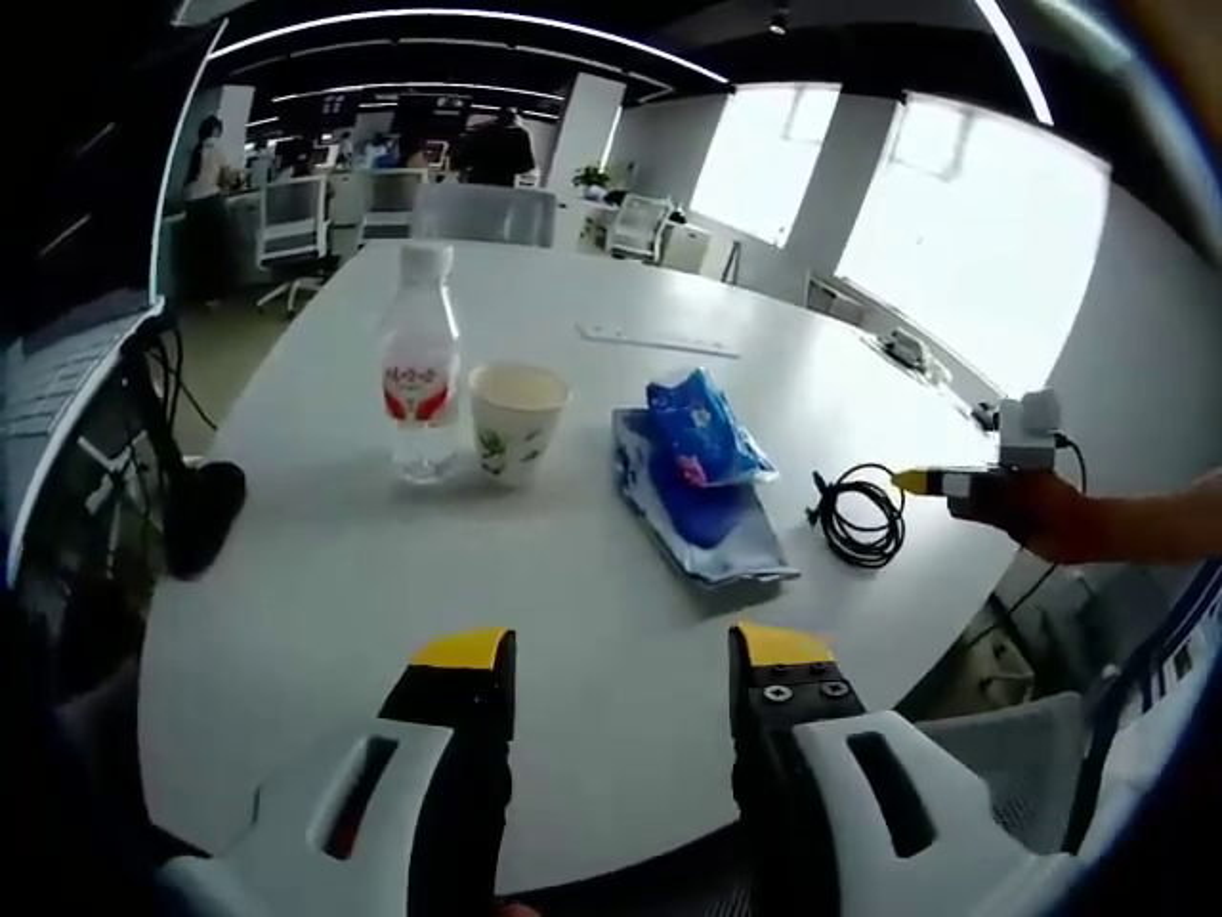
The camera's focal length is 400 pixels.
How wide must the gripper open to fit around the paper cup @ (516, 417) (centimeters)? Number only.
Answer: 6.2
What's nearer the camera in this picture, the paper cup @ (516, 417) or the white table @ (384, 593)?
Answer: white table
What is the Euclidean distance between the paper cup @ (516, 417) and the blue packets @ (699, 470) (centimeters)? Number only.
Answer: 16.7
